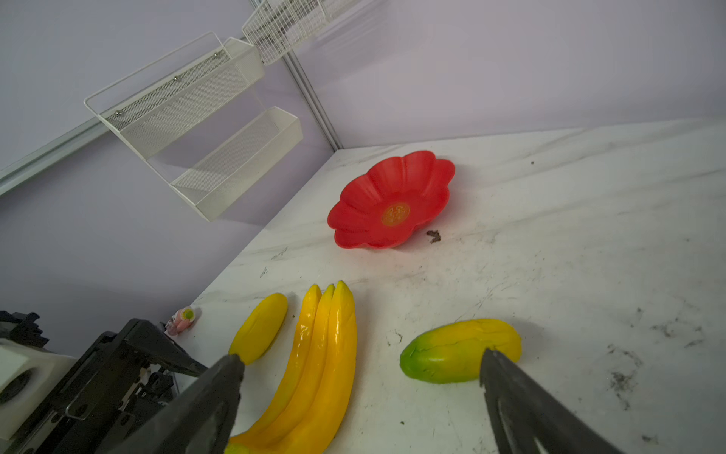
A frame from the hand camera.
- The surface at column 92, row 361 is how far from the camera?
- About 211 millimeters
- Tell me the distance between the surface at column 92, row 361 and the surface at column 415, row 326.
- About 320 millimeters
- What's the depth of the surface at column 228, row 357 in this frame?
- About 90 millimeters
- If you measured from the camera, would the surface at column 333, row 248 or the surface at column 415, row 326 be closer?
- The surface at column 415, row 326
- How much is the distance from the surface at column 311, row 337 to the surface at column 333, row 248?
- About 205 millimeters
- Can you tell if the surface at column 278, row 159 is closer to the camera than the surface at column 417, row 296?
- No
